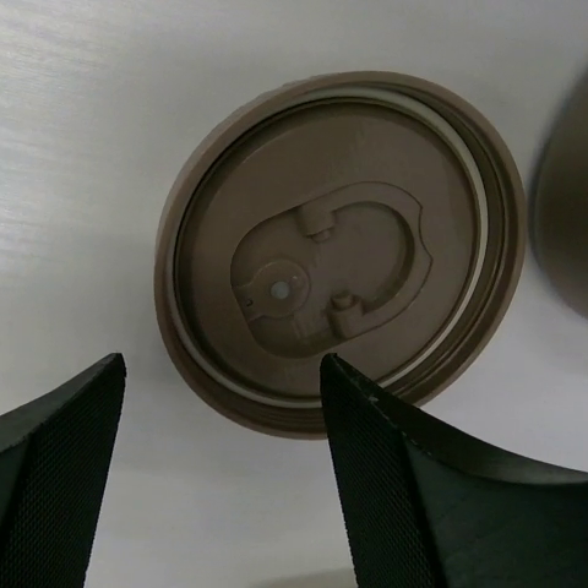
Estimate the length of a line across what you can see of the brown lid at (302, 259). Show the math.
True size ≈ 11.6 cm
Endpoints: (157, 308), (521, 187)
Size in pixels = √((521 − 157)² + (308 − 187)²) = 384 px
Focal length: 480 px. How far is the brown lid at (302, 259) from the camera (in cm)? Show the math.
Depth = focal length × true size ÷ size in pixels = 480 × 11.6 ÷ 384 = 14.5 cm
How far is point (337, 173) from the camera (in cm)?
13.9
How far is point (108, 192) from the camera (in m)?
0.138
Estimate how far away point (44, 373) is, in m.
0.158
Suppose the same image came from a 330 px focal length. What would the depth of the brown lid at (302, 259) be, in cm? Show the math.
Depth = focal length × true size ÷ size in pixels = 330 × 11.6 ÷ 384 = 10.0 cm
